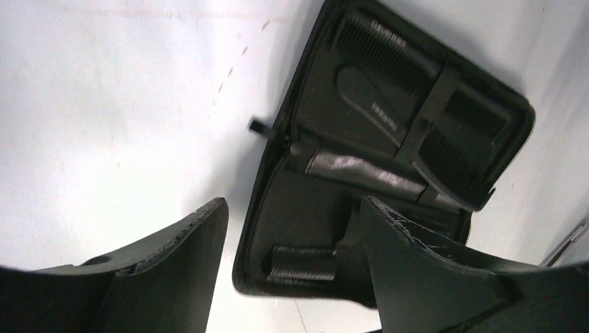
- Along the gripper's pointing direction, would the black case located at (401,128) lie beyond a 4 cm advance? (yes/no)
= Yes.
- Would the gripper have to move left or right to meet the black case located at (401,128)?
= right
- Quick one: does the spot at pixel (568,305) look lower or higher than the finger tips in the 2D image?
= Lower.
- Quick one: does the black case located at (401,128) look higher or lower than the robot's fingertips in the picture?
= Higher.
